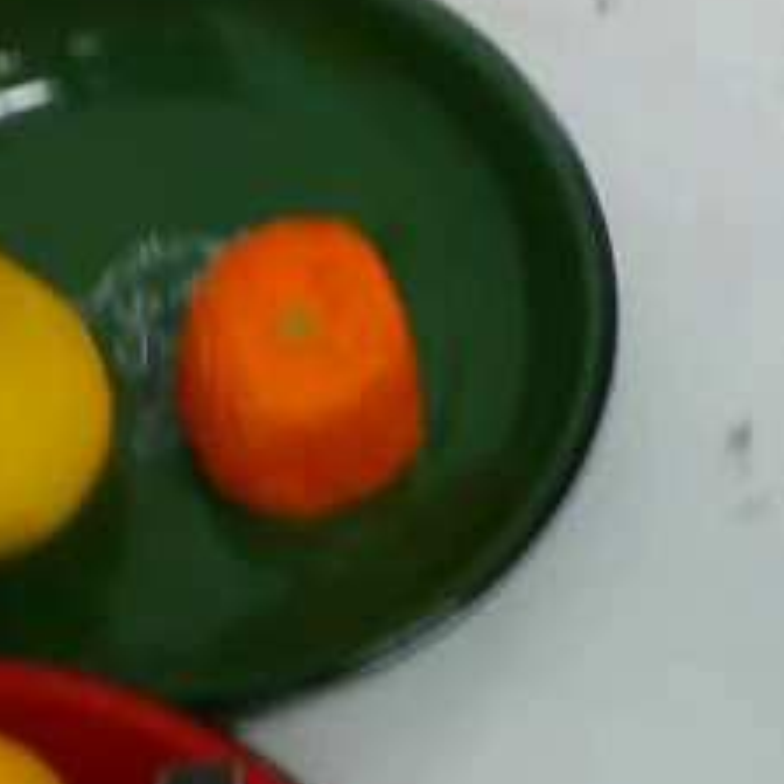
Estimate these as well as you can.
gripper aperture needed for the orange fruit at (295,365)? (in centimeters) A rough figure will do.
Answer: 6 cm
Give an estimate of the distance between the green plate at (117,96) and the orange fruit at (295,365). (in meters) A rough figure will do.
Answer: 0.13 m
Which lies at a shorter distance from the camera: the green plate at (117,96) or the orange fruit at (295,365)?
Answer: The orange fruit
